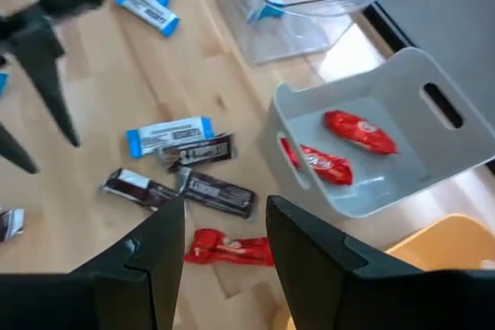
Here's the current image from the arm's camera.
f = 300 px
> If detections are sorted by top-left-origin y in descending order, which comes first, the red candy at x=349, y=126 or the brown bar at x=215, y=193?
the brown bar
> If the red candy at x=349, y=126 were shoved straight away from the brown bar, which way would it slide in the camera's view, right or left?
right
> Taking error as where the robot ended minus where it should be, in image x increasing rightward: if it should be at the red-wrapped candy at x=331, y=166 but ended at the brown bar, is the error positive or negative?
negative
> For someone facing the lens head-on, which arm, left or right, could reach the red candy at x=349, y=126 without crossing their body?
left
> Compared with the brown bar, does the red candy at x=349, y=126 have more room between it and the photo's bottom edge?
yes
